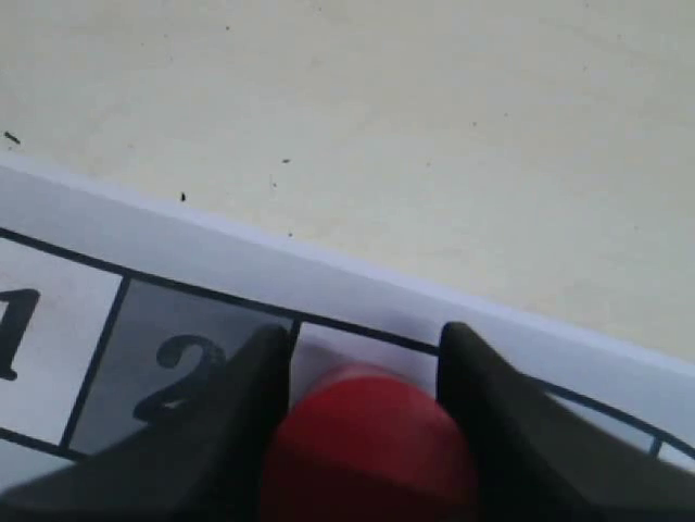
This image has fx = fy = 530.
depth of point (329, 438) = 9.0 centimeters
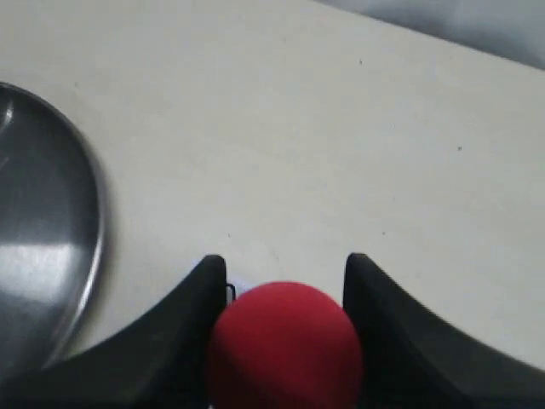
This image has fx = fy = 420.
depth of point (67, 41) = 33.8 centimeters
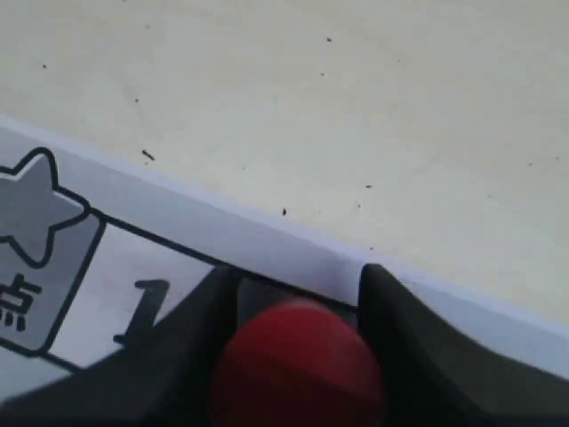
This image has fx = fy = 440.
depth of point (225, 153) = 14.9 centimeters
